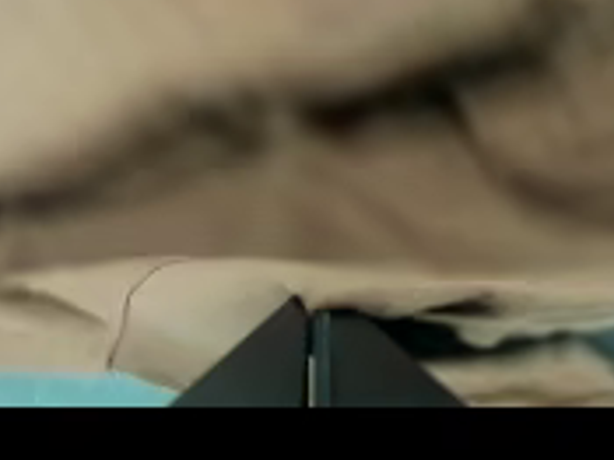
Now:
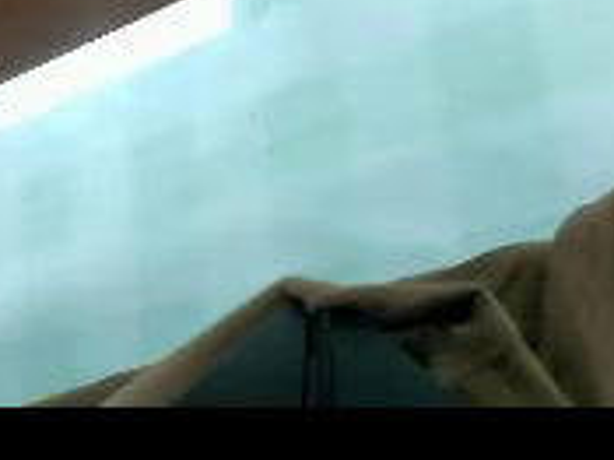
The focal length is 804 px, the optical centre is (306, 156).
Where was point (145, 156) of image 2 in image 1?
out of view
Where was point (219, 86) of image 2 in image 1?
out of view
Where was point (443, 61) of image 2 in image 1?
out of view
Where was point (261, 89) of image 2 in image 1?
out of view
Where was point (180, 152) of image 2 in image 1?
out of view
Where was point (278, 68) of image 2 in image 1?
out of view
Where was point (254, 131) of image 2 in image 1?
out of view
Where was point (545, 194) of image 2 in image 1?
out of view
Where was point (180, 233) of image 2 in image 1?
out of view
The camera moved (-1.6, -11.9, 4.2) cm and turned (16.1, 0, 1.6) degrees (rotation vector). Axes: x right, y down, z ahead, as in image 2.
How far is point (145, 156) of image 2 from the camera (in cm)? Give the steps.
Match in image 1: out of view, so can't triangulate
Estimated depth ~ 37.3 cm
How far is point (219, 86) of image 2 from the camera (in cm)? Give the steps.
Match in image 1: out of view, so can't triangulate
Estimated depth ~ 35.6 cm
